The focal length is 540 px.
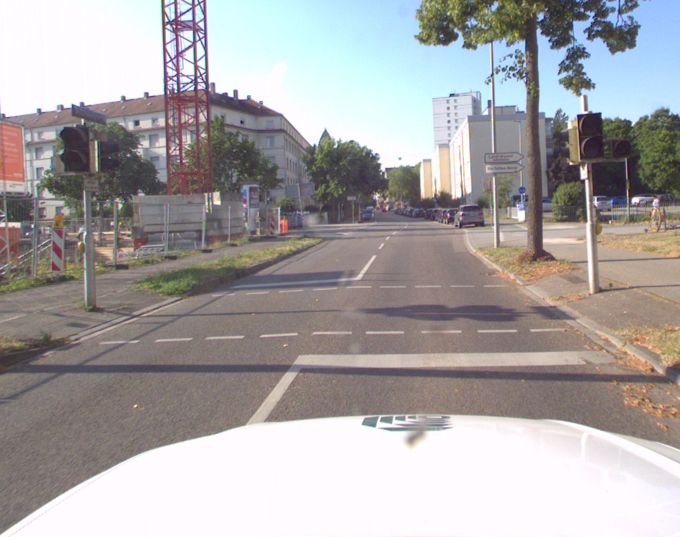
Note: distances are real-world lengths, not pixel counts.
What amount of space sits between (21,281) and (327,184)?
57.1 metres

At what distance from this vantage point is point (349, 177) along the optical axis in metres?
67.9

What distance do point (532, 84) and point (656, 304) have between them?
6.80 meters

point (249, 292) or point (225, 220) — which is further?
point (225, 220)

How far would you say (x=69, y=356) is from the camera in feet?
22.8

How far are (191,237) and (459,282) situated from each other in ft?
74.5

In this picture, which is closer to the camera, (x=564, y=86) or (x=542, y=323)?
(x=542, y=323)

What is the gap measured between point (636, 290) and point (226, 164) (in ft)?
125

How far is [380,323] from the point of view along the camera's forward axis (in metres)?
7.50

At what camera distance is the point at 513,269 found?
12.2 m

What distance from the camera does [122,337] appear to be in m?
7.80

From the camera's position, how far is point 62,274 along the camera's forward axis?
14.1 meters

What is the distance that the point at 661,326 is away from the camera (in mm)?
5938

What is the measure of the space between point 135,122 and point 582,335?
7934 cm

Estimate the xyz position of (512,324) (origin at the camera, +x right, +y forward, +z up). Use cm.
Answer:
(233, 710, -73)

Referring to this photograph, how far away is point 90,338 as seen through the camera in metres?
7.96

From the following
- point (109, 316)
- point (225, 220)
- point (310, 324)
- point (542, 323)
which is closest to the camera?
point (542, 323)

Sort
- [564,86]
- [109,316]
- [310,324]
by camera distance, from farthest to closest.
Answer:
[564,86] > [109,316] > [310,324]

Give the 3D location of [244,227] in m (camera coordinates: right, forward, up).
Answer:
(-6.00, 35.78, 2.72)

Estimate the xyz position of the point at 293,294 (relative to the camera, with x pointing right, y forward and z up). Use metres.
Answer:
(-0.83, 10.67, -0.47)

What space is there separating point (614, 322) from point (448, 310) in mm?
2438

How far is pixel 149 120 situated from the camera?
75982mm
